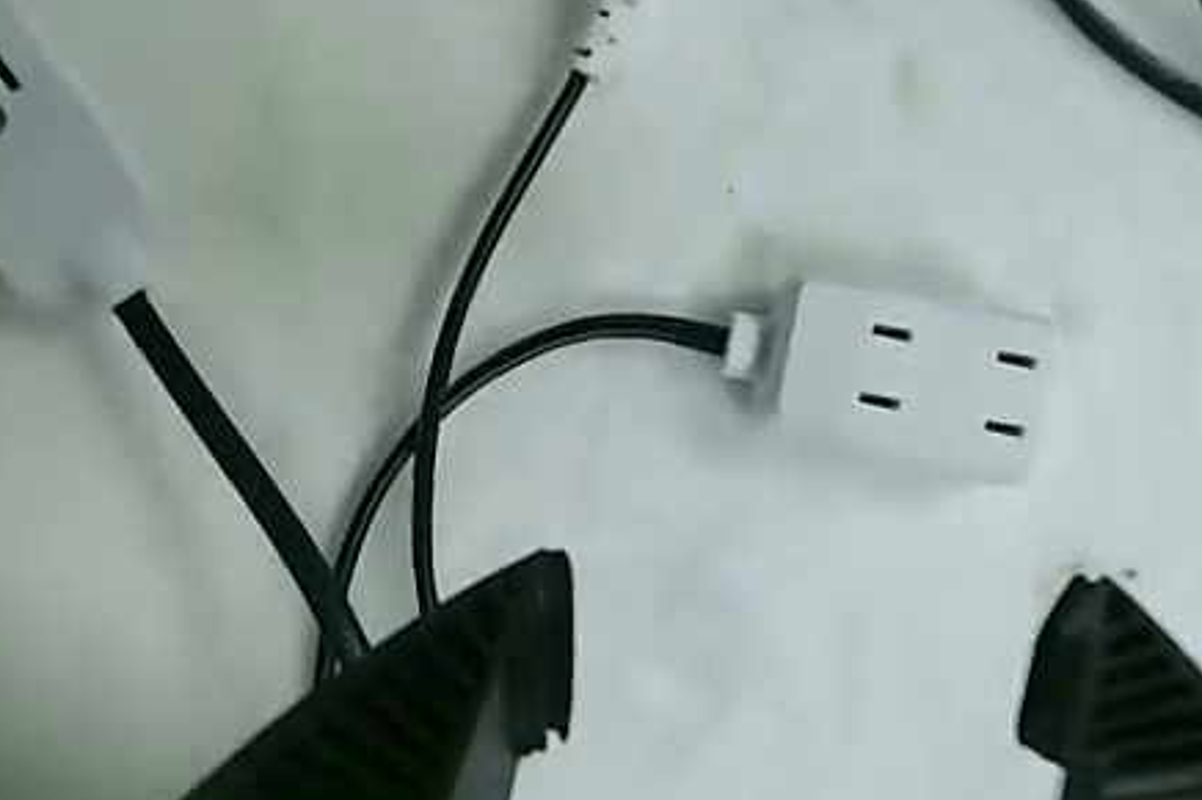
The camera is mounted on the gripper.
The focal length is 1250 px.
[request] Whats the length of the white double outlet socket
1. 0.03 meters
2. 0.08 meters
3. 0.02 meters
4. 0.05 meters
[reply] 4
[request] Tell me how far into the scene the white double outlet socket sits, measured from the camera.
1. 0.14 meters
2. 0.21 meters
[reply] 2
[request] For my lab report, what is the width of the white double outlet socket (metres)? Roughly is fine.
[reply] 0.03 meters.
